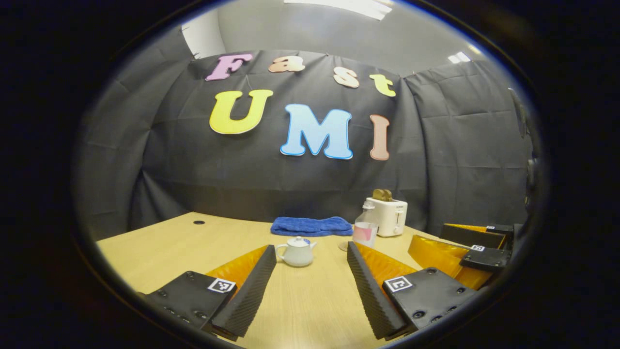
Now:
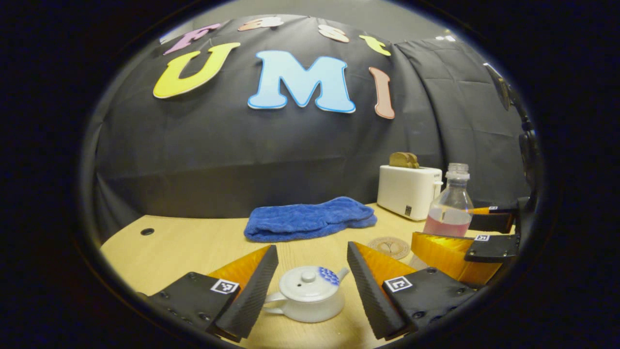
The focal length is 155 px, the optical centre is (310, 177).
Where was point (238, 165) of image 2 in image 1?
[271, 189]
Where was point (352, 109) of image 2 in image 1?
[350, 156]
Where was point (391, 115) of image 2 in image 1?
[385, 157]
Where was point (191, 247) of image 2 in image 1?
[234, 233]
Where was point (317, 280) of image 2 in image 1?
[300, 241]
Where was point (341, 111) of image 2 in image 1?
[341, 158]
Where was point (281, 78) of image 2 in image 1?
[302, 132]
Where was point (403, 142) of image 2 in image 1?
[393, 179]
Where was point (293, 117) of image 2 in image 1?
[308, 161]
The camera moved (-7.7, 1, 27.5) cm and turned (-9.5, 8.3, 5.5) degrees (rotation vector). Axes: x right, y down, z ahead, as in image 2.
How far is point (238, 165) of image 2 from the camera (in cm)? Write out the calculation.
Same point in image 1: (271, 189)
Lens distortion: small
Corrected for the turn = (271, 189) rotated by (9.5, -8.3, -5.5) degrees = (246, 168)
Shift in x = 246 − 238 = 8 px, too small to triangulate
Depth by eye ≈ 44.4 cm
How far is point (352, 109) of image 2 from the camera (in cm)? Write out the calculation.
Same point in image 1: (350, 156)
Lens distortion: too large to triangulate
Depth by eye ≈ 52.6 cm
